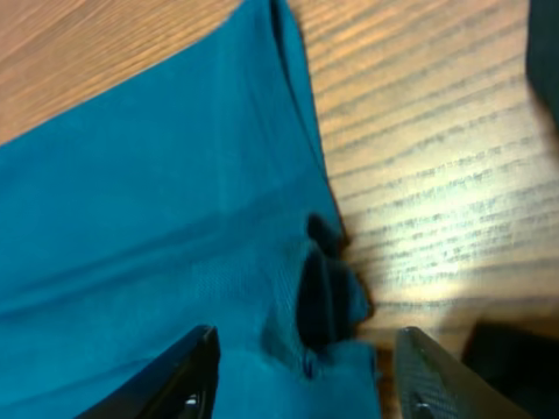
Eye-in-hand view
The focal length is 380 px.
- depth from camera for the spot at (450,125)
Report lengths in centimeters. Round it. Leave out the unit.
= 14
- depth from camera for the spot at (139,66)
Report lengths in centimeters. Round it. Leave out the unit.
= 23
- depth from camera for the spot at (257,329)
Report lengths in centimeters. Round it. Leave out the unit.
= 16
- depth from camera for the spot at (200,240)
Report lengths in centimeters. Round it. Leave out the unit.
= 19
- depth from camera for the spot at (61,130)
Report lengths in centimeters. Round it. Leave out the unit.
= 25
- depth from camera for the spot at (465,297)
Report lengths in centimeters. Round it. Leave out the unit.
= 13
